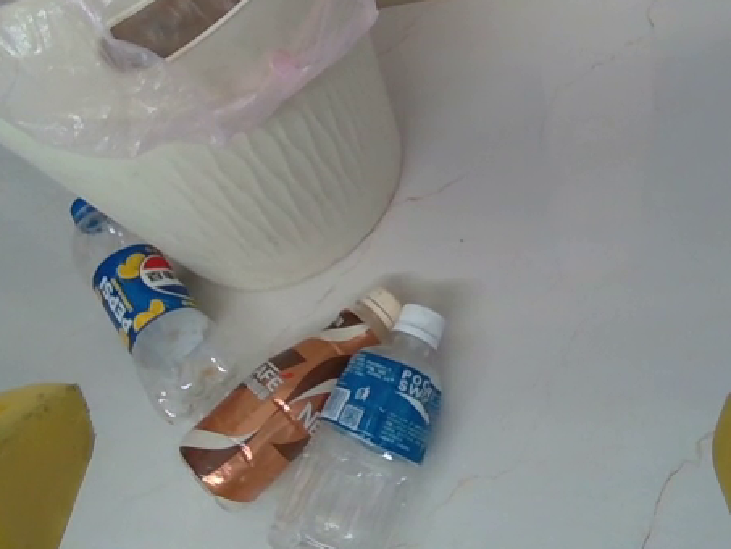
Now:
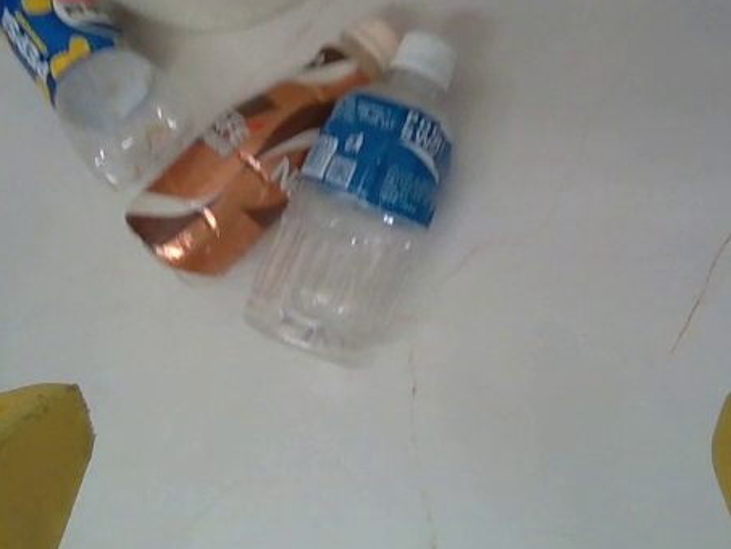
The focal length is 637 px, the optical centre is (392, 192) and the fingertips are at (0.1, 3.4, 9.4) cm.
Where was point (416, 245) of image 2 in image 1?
[411, 479]
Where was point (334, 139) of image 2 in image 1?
[348, 390]
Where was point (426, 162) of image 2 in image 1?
[418, 408]
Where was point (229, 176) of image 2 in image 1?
[265, 417]
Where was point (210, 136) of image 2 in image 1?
[252, 383]
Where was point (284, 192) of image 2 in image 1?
[307, 431]
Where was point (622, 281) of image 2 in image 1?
[583, 515]
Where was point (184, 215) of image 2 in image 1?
[226, 448]
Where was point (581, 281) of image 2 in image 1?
[550, 514]
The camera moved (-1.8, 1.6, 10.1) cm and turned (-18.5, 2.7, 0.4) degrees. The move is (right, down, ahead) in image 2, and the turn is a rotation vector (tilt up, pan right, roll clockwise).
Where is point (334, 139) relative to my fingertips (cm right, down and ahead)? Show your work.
In image 1: (348, 390)
Lens distortion: small
Corrected for the turn = (348, 390) rotated by (18.5, -2.7, -0.4) degrees = (321, 179)
Disparity in y = 179 - 139 = 40 px
Pixels from centre = 179 - 192 = -13 px
Depth = (focal length * move down - pixels from centre * move ahead) / disparity = (637 * 1.6 - (-13) * 10.1) / 40 = (1019.2 - (-131.3)) / 40 = 1150.5 / 40 = 28.8 cm
Right of the camera = (x - centre x) * depth / focal length = (334 - 392) * 28.8 / 637 = -2.6 cm
Down from the camera = (y - centre y) * depth / focal length = (139 - 192) * 28.8 / 637 = -2.4 cm
From the fingertips = (right, down, depth) - fingertips = (-2.6, -2.4, 28.8) - (0.1, 3.4, 9.4) = (-2.7, -5.8, 19.4) cm
Between the fingers? no
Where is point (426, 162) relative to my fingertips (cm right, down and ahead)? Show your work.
In image 1: (418, 408)
Lens distortion: small
Corrected for the turn = (418, 408) rotated by (18.5, -2.7, -0.4) degrees = (388, 194)
Disparity in x = 388 - 426 = -38 px
Pixels from centre = 388 - 392 = -4 px
Depth = (focal length * move right - pixels from centre * move ahead) / disparity = (637 * (-1.8) - (-4) * 10.1) / (-38) = (-1146.6 - (-40.4)) / (-38) = -1106.2 / (-38) = 29.1 cm
Right of the camera = (x - centre x) * depth / focal length = (426 - 392) * 29.1 / 637 = 1.6 cm
Down from the camera = (y - centre y) * depth / focal length = (162 - 192) * 29.1 / 637 = -1.4 cm
From the fingertips = (right, down, depth) - fingertips = (1.6, -1.4, 29.1) - (0.1, 3.4, 9.4) = (1.5, -4.8, 19.7) cm
Between the fingers? no
